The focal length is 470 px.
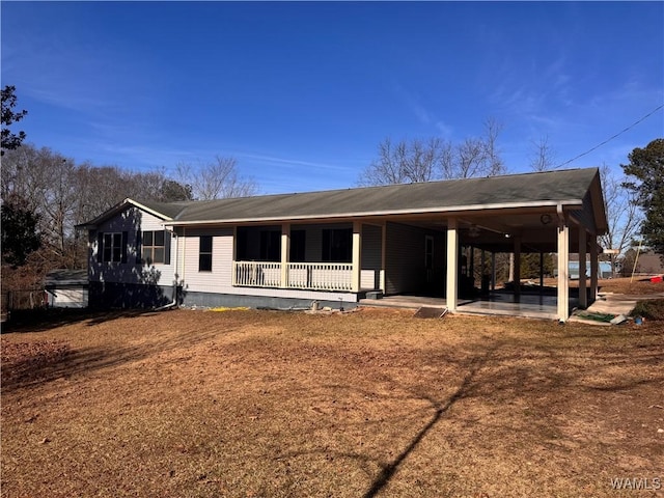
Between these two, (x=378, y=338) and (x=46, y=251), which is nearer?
(x=378, y=338)

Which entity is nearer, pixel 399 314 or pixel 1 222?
pixel 399 314

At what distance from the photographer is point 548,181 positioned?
12.4m

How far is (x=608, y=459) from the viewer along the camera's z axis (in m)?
3.65

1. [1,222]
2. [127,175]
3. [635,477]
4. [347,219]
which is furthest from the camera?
[127,175]

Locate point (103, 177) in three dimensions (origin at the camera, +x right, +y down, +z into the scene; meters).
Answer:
(-19.97, -6.20, 40.91)

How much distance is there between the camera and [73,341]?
10727 mm

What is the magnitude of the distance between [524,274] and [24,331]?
31878 millimetres

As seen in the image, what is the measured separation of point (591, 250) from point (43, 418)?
1727cm

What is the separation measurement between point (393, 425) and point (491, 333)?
17.8 ft

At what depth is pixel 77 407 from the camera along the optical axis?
18.0 ft

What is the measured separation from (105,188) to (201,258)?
28.3 meters

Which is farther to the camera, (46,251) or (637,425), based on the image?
(46,251)

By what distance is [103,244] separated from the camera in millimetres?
20625

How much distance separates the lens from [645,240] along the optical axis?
33.0 meters

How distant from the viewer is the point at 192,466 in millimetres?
3779

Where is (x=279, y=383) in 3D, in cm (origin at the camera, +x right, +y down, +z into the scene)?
(-68, 176, 612)

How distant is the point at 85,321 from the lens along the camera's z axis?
14727mm

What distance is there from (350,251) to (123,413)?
11.0m

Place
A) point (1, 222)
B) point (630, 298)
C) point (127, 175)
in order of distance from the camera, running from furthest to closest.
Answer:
point (127, 175) → point (630, 298) → point (1, 222)

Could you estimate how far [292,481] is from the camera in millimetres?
3484

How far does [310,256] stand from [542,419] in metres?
12.3

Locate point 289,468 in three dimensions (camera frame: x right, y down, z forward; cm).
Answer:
(-33, 173, 370)
